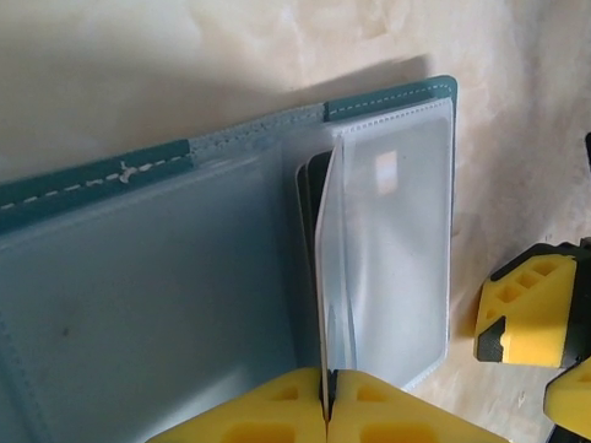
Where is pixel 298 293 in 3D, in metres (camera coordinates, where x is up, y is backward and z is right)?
(-0.017, -0.114, 0.001)

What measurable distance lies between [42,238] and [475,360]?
0.223 meters

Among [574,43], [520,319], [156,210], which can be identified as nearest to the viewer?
[156,210]

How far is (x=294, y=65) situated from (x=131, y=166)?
1.92 inches

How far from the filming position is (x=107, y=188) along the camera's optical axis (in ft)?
0.275

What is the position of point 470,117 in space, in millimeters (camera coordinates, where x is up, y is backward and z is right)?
(41, -187, 69)

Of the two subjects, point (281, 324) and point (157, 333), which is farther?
point (281, 324)

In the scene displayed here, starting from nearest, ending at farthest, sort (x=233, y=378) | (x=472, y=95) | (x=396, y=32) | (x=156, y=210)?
(x=156, y=210)
(x=233, y=378)
(x=396, y=32)
(x=472, y=95)

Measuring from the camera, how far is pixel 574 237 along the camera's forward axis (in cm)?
35.1

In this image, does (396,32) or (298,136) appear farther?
(396,32)

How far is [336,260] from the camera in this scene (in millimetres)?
116

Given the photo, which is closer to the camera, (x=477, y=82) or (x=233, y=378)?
(x=233, y=378)

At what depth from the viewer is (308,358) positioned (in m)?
0.119

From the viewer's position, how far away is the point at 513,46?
20.5cm

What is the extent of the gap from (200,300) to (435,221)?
0.270ft

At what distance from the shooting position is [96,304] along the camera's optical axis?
7.9 centimetres

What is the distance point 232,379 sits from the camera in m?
0.104

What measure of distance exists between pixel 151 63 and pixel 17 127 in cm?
2.5

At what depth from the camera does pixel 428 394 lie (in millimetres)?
206

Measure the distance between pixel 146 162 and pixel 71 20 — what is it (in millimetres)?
25

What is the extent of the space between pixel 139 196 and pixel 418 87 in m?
0.094

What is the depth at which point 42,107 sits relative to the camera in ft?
0.256

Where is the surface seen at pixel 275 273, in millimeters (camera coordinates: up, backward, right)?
(-11, -107, -4)
